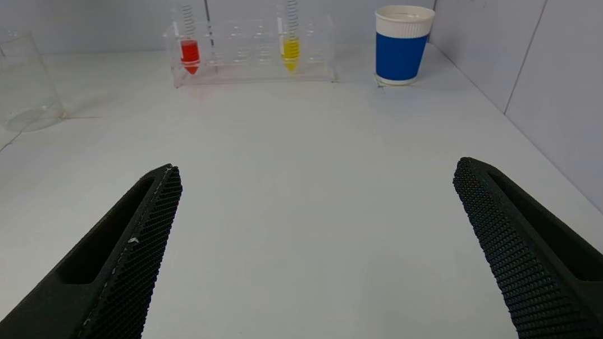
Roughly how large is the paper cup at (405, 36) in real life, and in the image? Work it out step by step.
Actual size ≈ 10.9 cm
Endpoints: (405, 5), (405, 84)
Size in pixels = 84 - 5 = 79 px
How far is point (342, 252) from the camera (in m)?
0.279
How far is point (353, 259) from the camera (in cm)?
27.3
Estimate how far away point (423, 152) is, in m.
0.382
